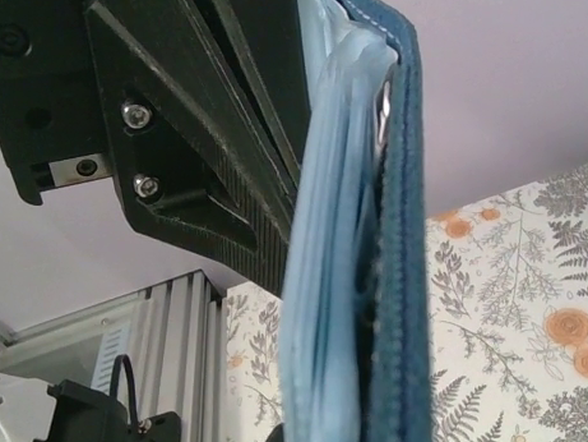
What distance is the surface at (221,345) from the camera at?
623 mm

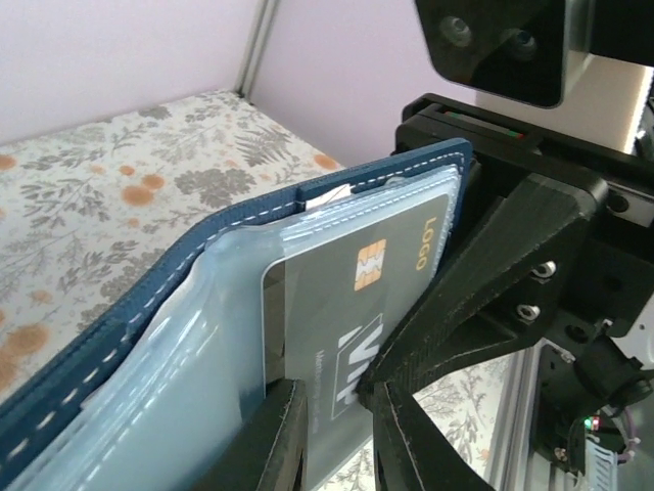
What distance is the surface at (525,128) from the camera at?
145 mm

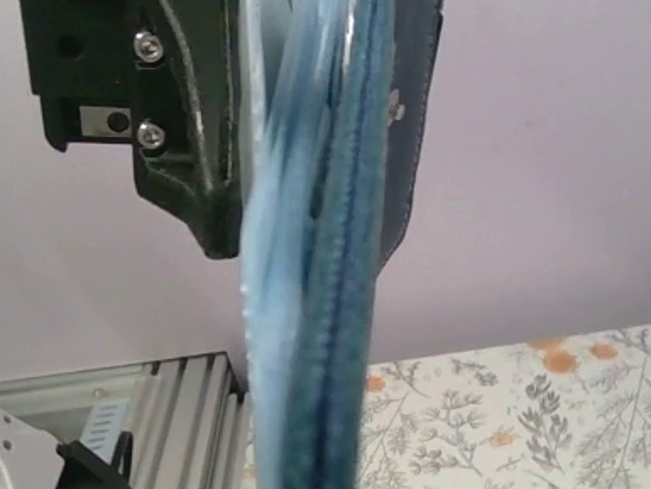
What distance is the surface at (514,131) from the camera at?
614 mm

